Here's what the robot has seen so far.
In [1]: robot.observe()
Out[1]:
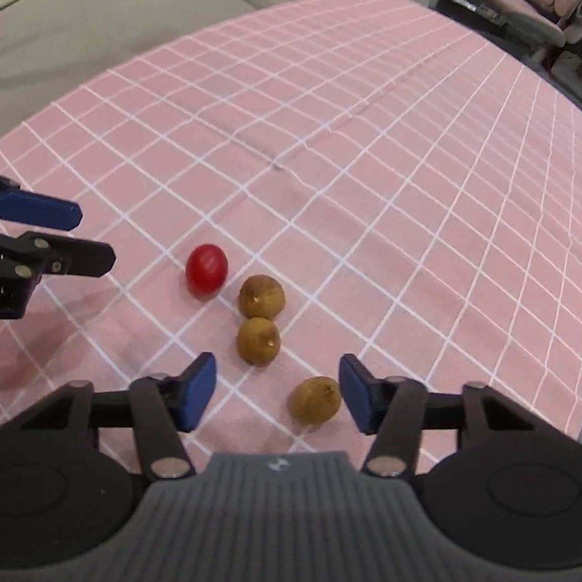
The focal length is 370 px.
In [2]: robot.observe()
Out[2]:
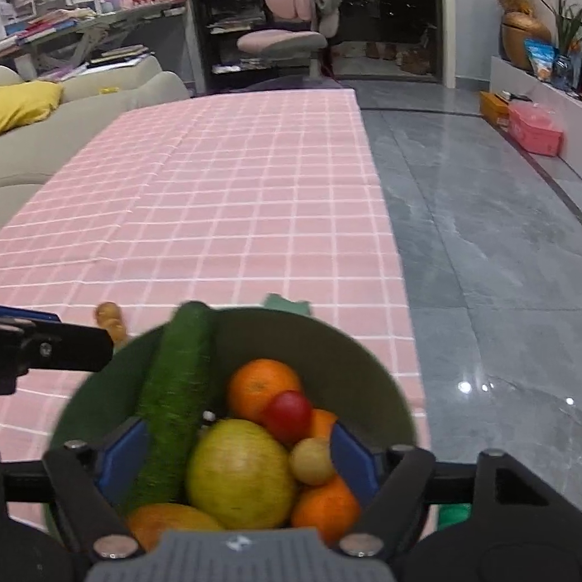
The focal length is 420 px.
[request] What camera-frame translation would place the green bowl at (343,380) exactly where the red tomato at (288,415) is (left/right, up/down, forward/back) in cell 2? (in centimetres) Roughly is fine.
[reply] Left by 4cm, down by 2cm, back by 2cm.
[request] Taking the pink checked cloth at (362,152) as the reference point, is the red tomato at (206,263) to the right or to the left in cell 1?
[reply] Left.
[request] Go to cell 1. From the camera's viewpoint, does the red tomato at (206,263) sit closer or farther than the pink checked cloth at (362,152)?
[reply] Closer.
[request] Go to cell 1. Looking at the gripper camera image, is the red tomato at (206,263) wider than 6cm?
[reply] Nope.
